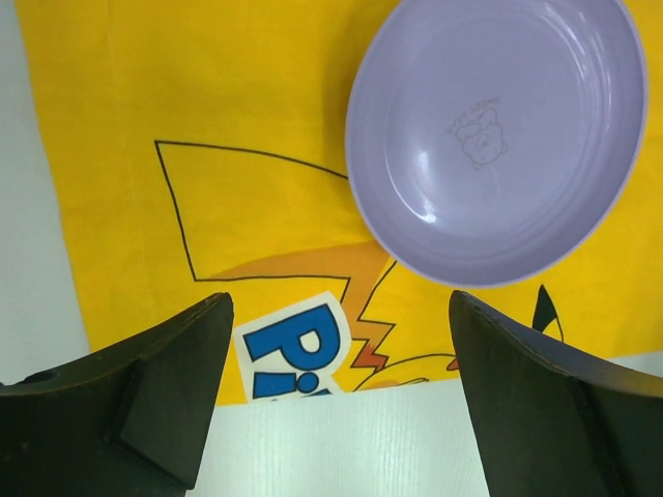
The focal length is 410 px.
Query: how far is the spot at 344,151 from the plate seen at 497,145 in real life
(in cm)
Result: Best guess: 10.4 centimetres.
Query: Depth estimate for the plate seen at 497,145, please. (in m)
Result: That's 0.269 metres.
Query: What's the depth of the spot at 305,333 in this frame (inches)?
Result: 11.5 inches, roughly.
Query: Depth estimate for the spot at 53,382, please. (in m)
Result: About 0.069 metres from the camera.
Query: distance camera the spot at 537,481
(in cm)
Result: It's roughly 8.3 centimetres from the lens.
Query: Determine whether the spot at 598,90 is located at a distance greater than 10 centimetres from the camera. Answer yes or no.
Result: Yes.
